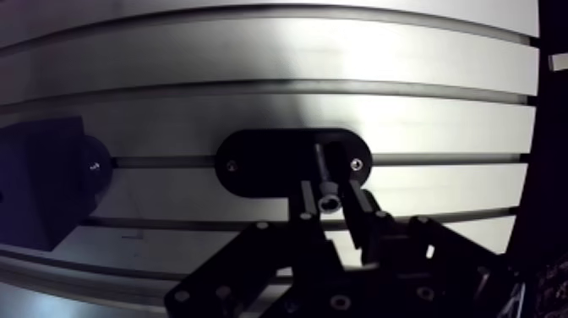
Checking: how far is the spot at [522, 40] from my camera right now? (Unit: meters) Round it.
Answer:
The camera is 0.20 meters from the spot at [522, 40].
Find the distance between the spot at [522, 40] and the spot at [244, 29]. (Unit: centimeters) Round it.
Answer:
Somewhere around 23 centimeters.
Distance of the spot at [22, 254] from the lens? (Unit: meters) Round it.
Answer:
I'd say 0.25 meters.
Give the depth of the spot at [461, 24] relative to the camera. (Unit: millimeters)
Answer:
The depth is 195 millimeters.
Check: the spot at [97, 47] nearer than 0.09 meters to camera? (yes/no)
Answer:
no
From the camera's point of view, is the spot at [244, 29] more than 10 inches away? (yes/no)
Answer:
no
